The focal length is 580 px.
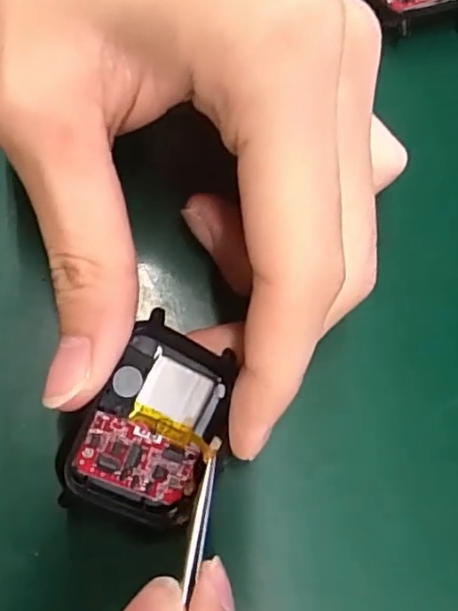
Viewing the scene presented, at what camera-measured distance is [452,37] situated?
20.0 cm

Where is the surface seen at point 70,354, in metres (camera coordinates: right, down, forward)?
(-0.035, 0.011, 0.121)

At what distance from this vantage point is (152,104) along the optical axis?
0.407 ft

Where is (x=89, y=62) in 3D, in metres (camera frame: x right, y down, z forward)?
(-0.029, -0.050, 0.119)

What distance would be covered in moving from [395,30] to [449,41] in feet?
0.064

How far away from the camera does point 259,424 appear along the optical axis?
0.134 m

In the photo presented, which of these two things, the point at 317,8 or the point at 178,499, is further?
the point at 178,499

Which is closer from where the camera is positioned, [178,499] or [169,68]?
[169,68]

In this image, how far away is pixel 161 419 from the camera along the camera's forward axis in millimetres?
137

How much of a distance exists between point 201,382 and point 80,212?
0.050m

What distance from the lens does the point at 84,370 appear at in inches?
4.70

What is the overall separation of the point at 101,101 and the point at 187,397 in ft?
0.229

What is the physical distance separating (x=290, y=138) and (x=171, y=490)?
0.085 metres

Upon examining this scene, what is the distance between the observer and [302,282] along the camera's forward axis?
4.64 inches

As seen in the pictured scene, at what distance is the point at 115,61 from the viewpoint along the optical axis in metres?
0.120

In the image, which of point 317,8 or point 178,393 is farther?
point 178,393

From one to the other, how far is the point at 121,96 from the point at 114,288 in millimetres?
41

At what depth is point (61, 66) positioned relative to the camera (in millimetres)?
117

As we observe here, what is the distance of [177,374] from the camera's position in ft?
0.450

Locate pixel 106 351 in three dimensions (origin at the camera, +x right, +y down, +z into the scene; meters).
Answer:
(-0.027, 0.010, 0.121)
